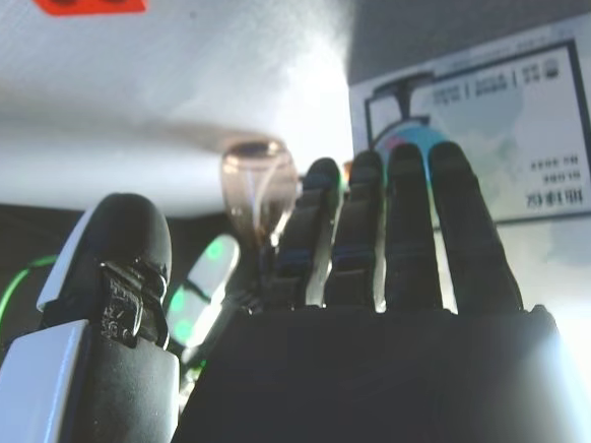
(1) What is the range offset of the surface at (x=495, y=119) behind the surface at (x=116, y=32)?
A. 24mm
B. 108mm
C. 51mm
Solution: A
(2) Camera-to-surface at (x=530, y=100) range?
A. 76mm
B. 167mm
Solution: B
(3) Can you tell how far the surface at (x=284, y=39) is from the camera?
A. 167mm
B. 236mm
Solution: A
